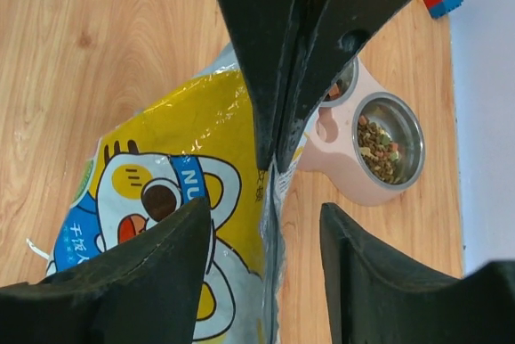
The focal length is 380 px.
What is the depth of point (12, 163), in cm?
33.6
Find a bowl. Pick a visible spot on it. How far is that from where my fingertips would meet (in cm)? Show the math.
Where the fingertips would meet: at (263, 208), depth ≈ 14.9 cm
Bowl: at (381, 108), depth ≈ 53.8 cm
Forward = object depth - fingertip depth = 53.8 - 14.9 = 38.9 cm
Right of the fingertips ≈ 15.0 cm
Down from the fingertips ≈ -9.3 cm
Total distance = √(forward² + right² + down²) = √(38.9² + 15.0² + (-9.3)²) = 42.7 cm
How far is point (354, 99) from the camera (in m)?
0.494
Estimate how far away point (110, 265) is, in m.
0.087
